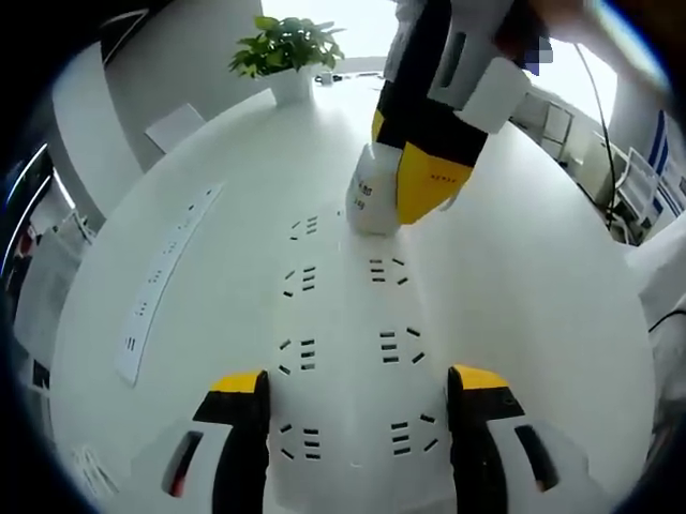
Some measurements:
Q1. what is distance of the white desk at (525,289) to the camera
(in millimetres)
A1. 141 millimetres

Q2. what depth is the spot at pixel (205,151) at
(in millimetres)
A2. 411 millimetres

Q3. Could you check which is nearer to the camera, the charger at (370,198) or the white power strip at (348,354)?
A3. The white power strip

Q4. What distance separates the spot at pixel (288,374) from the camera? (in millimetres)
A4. 97 millimetres

